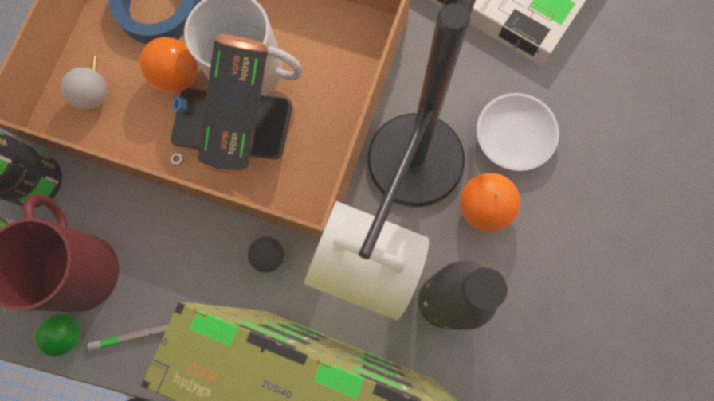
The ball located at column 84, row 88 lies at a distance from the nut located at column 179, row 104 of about 10.6 centimeters.
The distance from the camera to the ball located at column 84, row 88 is 63.2 centimeters.
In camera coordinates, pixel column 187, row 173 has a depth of 65.8 centimeters.
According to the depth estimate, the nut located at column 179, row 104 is 64.7 centimeters from the camera.
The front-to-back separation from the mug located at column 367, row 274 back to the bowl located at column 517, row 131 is 20.8 centimeters.
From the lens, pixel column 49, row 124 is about 67.6 centimeters away.
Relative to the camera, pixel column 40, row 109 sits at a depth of 68.1 centimeters.
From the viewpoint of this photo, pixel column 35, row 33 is 64.3 centimeters away.
